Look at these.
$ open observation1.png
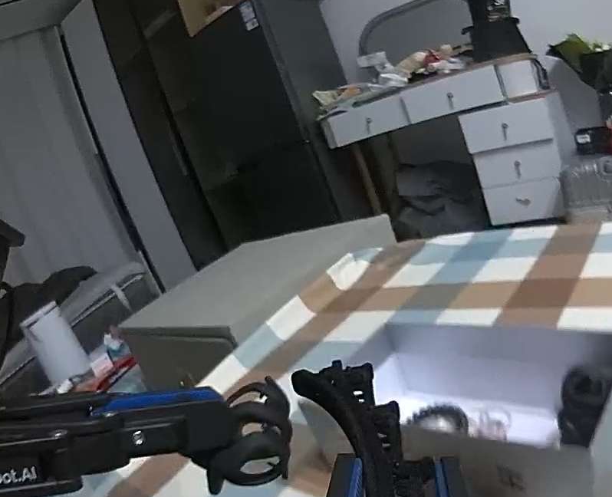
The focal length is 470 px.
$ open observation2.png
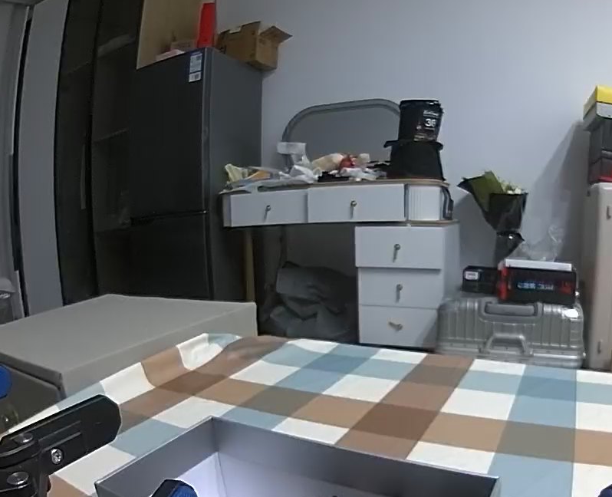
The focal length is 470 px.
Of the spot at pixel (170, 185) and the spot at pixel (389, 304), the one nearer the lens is the spot at pixel (389, 304).
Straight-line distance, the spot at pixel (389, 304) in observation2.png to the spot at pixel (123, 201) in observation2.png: 1.5 m.
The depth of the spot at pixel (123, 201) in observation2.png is 2.4 m.
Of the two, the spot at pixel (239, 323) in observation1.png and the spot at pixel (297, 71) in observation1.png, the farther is the spot at pixel (297, 71) in observation1.png.
